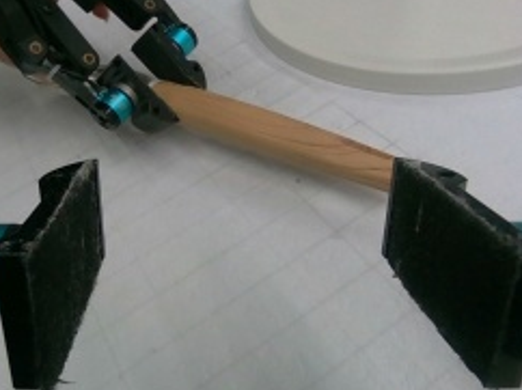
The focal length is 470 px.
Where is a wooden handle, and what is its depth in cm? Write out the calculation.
Position in the image: (225, 119)
Endpoints: (265, 156), (278, 115)
Size in the image = √((278 - 265)² + (156 - 115)²) = 43 px
Physical size ≈ 1.8 cm
Distance = focal length × physical size / size in the image = 470 × 1.8 / 43 = 19.7 cm
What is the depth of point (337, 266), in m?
0.172
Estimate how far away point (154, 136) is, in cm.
24.2
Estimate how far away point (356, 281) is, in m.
0.166
